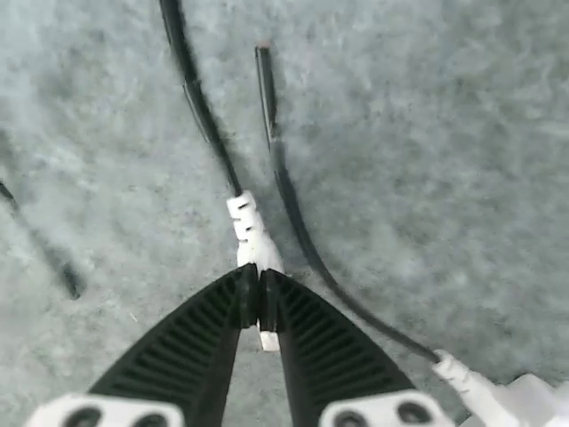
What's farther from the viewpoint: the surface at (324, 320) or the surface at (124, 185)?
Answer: The surface at (124, 185) sits farther back.
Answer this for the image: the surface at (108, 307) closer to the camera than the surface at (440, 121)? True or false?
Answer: False.
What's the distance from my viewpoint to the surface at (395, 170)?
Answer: Roughly 12.4 cm from the viewpoint.
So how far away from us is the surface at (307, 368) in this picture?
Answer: The surface at (307, 368) sits about 8.9 cm away.
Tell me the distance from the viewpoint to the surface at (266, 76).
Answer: Looks like 11.1 cm.
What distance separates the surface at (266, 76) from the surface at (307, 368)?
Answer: It's about 7.6 cm.
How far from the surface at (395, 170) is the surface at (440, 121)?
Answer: 1.9 cm
